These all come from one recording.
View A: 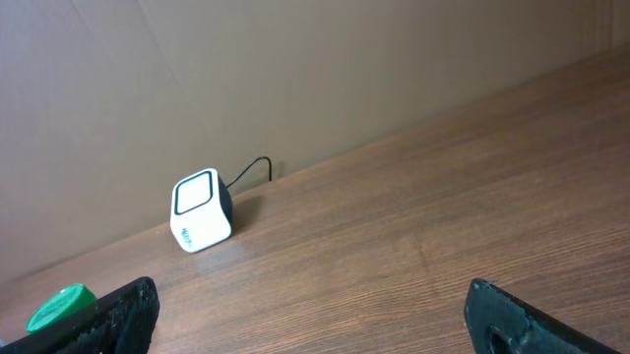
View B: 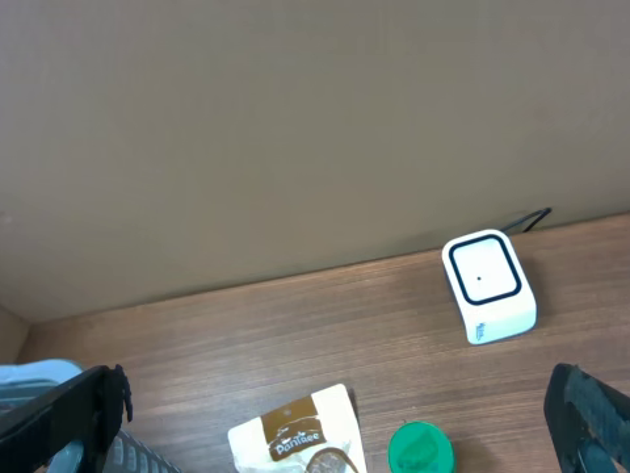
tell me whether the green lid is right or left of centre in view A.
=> left
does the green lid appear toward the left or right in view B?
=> right
